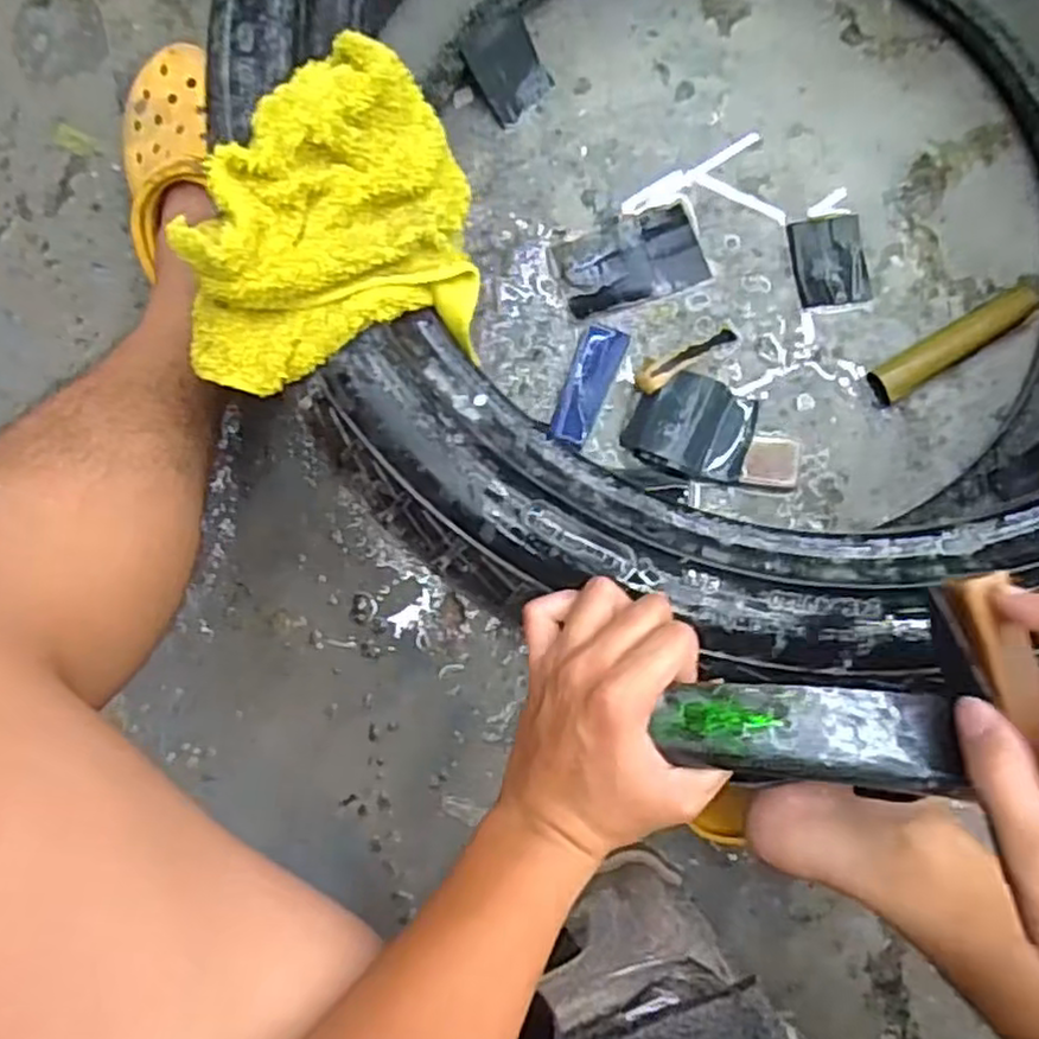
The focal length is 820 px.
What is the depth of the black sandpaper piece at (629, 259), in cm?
66.4
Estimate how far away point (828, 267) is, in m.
0.663
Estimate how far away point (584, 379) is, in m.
0.640
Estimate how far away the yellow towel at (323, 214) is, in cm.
40.5
